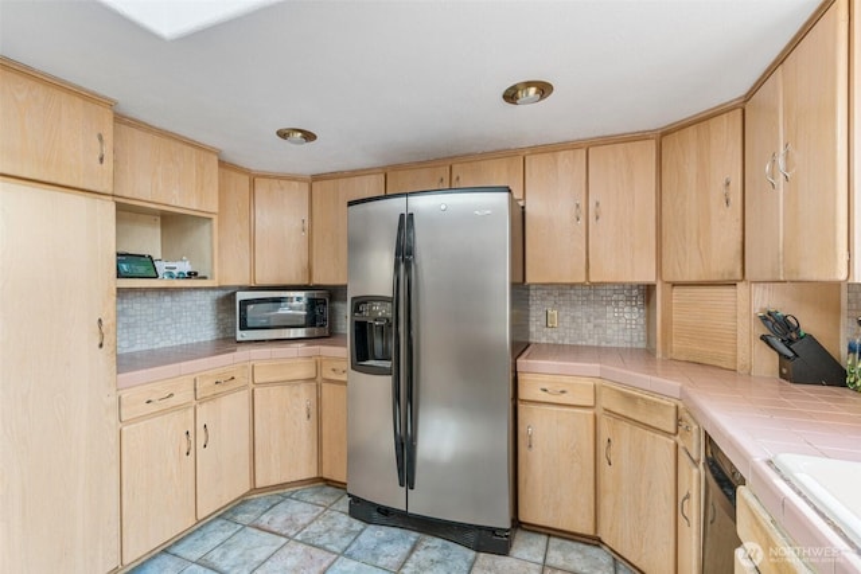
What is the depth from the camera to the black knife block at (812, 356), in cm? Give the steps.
Opposite edges: (778, 370), (846, 370)
Actual span across the line of sight ~ 25.8 cm
Apparent span = 846 - 778 = 68 px
Focal length ~ 390 px
Distance = focal length * actual span / apparent span = 390 * 25.8 / 68 = 148.0 cm
